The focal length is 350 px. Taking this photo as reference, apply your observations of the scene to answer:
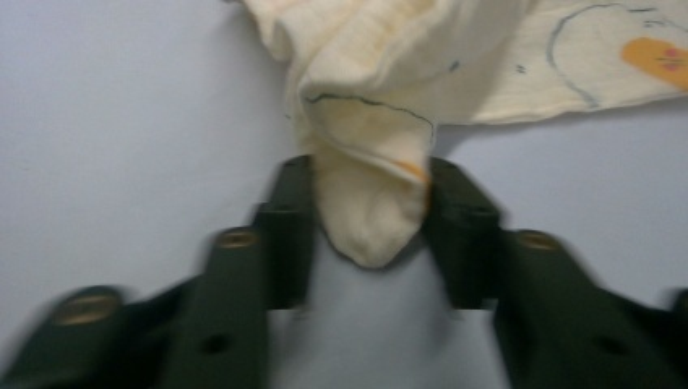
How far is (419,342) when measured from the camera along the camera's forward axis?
0.10 metres

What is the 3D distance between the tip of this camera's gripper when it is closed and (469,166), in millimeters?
38

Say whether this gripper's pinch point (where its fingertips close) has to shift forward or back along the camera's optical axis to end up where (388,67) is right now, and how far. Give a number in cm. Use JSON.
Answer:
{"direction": "back", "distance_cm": 2.6}

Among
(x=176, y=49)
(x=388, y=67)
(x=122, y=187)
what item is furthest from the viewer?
(x=176, y=49)

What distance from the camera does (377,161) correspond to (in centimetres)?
9.1

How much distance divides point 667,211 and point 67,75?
0.22 meters

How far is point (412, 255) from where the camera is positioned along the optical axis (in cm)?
9.9

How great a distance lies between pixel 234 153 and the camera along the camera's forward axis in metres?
0.12

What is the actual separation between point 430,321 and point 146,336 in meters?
0.07

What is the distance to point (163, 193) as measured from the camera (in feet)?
0.38

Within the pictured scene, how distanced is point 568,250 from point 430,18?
0.203 feet

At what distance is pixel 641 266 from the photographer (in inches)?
4.31

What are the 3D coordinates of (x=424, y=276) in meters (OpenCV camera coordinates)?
(0.024, 0.024, 0.105)

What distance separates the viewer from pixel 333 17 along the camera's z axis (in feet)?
0.31

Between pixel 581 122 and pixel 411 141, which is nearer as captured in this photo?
pixel 411 141

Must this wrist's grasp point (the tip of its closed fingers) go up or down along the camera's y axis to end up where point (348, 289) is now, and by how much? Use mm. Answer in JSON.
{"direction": "down", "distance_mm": 26}

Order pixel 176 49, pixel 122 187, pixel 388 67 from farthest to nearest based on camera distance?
pixel 176 49 → pixel 122 187 → pixel 388 67

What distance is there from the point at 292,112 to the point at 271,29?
0.093ft

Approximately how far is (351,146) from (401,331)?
53 millimetres

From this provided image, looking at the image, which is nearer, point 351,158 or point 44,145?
point 351,158

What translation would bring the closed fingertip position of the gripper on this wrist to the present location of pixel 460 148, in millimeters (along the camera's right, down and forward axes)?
(32, -19, 14)

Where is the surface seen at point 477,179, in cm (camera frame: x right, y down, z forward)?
(4.6, -0.5, 12.1)

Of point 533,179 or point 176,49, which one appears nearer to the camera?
point 533,179

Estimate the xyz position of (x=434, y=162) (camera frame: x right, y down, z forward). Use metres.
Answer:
(0.025, -0.009, 0.100)

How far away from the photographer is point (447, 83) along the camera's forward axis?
0.394 feet

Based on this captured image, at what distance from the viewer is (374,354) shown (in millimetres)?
96

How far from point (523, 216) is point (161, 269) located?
4.51 inches
